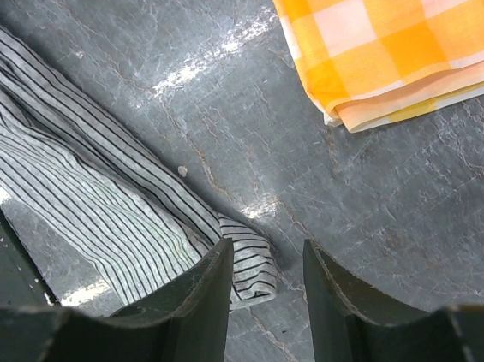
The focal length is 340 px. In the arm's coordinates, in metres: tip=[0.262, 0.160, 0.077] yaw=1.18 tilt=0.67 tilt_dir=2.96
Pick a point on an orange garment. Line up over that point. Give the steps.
Orange garment: at (387, 59)
Where the gripper would land: (285, 212)
Offset right in the image ≈ 0.054 m
Offset up in the image ≈ 0.087 m
Image right, in the arm's axes = (cos(yaw), sin(yaw)) = (cos(1.18), sin(1.18)) = (0.381, 0.925)
Image up, in the arm's axes = (-sin(yaw), cos(yaw)) = (-0.925, 0.381)
Move = offset right × image right + offset up × image up = 0.054 × (0.381, 0.925) + 0.087 × (-0.925, 0.381) = (-0.060, 0.083) m
Target = tip + move = (0.262, 0.160) + (-0.060, 0.083) = (0.202, 0.243) m
Distance to move = √((-0.060)² + 0.083²) = 0.102 m
Lined up to begin with (within 0.02 m)? 0.102 ≥ 0.02, so no
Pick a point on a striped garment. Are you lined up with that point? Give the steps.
Striped garment: at (73, 164)
Where the gripper would land: (285, 212)
Offset right in the image ≈ -0.124 m
Offset up in the image ≈ 0.032 m
Image right, in the arm's axes = (cos(yaw), sin(yaw)) = (cos(1.18), sin(1.18)) = (0.381, 0.925)
Image up, in the arm's axes = (-sin(yaw), cos(yaw)) = (-0.925, 0.381)
Move = offset right × image right + offset up × image up = -0.124 × (0.381, 0.925) + 0.032 × (-0.925, 0.381) = (-0.077, -0.103) m
Target = tip + move = (0.262, 0.160) + (-0.077, -0.103) = (0.185, 0.057) m
Distance to move = √((-0.077)² + (-0.103)²) = 0.129 m
Lined up (within 0.02 m)? 0.129 ≥ 0.02, so no
